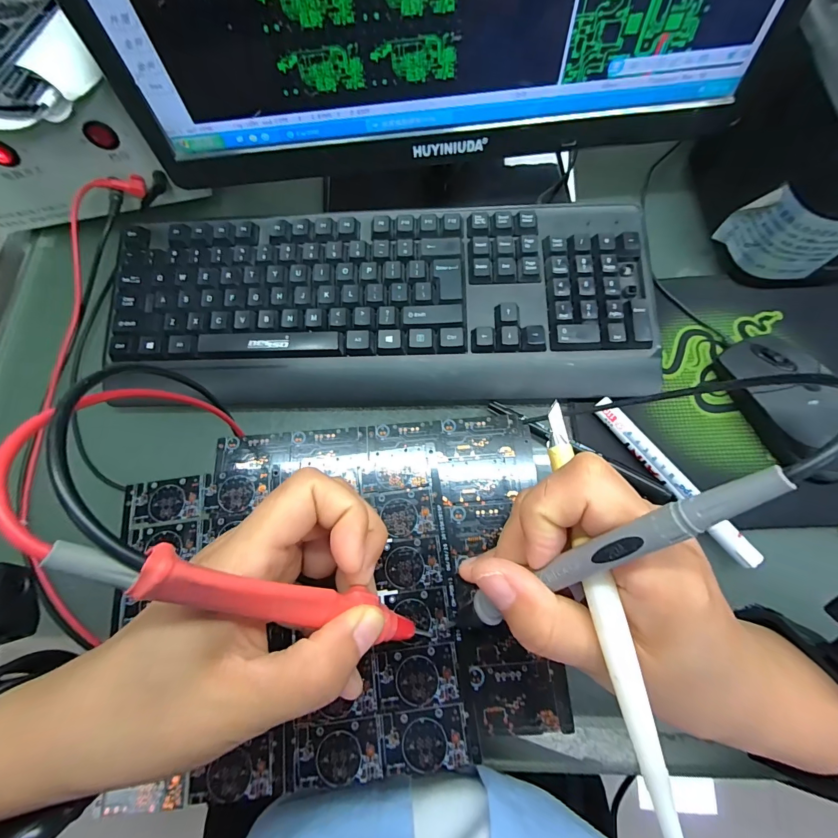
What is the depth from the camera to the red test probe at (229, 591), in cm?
13.4
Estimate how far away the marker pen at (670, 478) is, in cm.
28.4
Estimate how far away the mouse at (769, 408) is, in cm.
28.6
